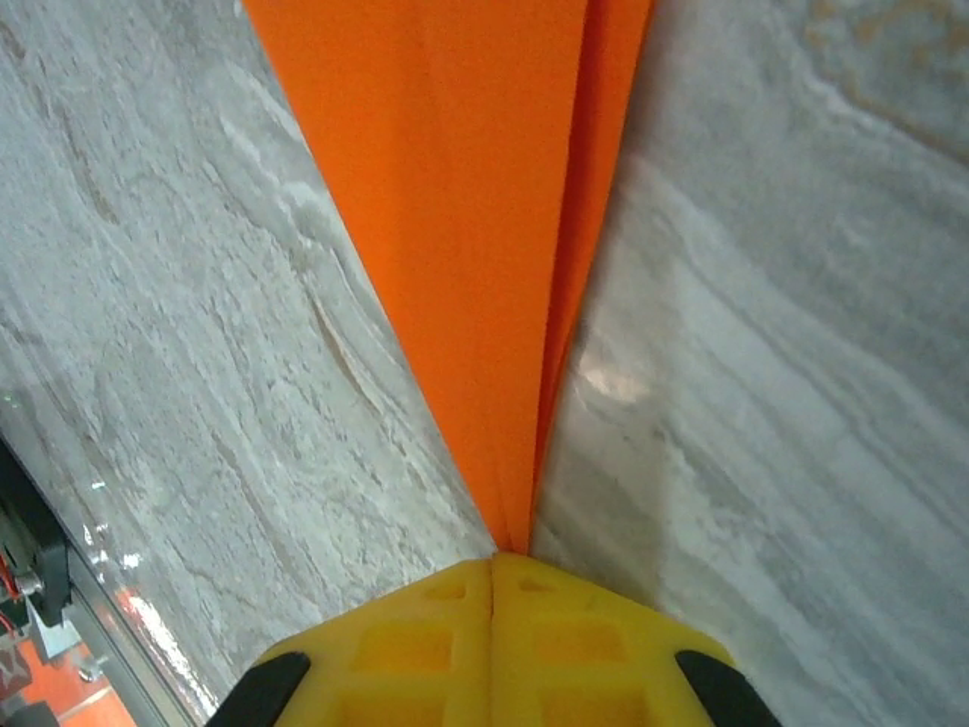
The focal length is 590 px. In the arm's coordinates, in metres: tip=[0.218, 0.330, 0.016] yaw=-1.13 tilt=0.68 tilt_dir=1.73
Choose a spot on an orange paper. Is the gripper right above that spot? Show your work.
Orange paper: at (448, 117)
Spot straight below the gripper: (501, 581)
Offset right in the picture ≈ -0.002 m
Offset up in the picture ≈ 0.069 m
Picture right, in the arm's axes = (cos(yaw), sin(yaw)) = (cos(-1.13), sin(-1.13)) = (0.427, -0.904)
Picture up, in the arm's axes = (-sin(yaw), cos(yaw)) = (0.904, 0.427)
Move = offset right · picture right + offset up · picture up = -0.002 · (0.427, -0.904) + 0.069 · (0.904, 0.427) = (0.062, 0.031) m
New position = tip + move = (0.218, 0.330) + (0.062, 0.031) = (0.280, 0.361) m
Distance to move = √(0.062² + 0.031²) = 0.069 m
Lined up (within 0.02 m)? 0.069 ≥ 0.02, so no
